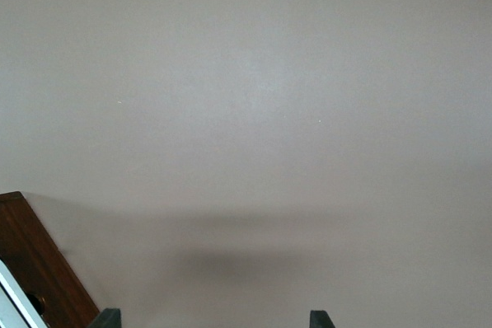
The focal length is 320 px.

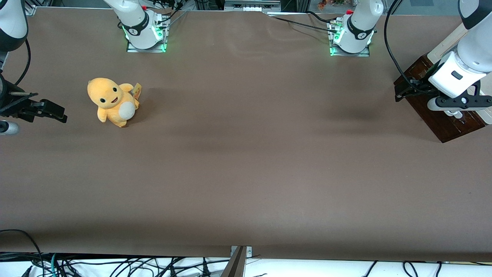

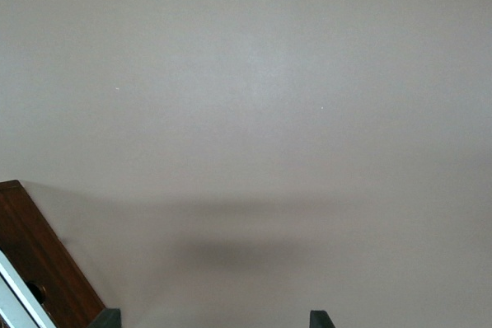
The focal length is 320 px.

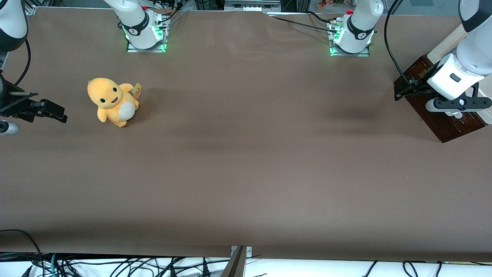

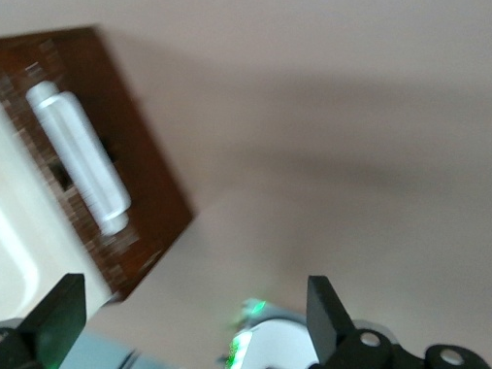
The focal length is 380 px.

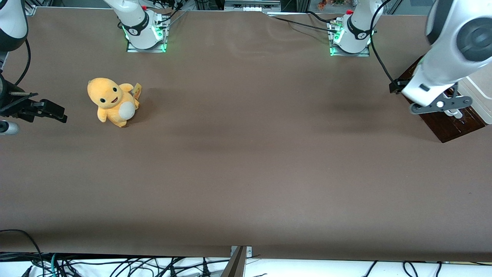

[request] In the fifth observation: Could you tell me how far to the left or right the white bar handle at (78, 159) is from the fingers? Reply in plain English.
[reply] Roughly 164 millimeters to the left.
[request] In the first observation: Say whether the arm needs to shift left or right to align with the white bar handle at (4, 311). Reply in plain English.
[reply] For the white bar handle at (4, 311), it's left.
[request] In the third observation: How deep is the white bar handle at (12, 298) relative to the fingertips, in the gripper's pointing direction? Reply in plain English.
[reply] Estimated 251 millimeters.
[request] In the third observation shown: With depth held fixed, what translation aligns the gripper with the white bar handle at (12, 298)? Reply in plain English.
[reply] 291 millimeters to the left and 130 millimeters down, then it's aligned.
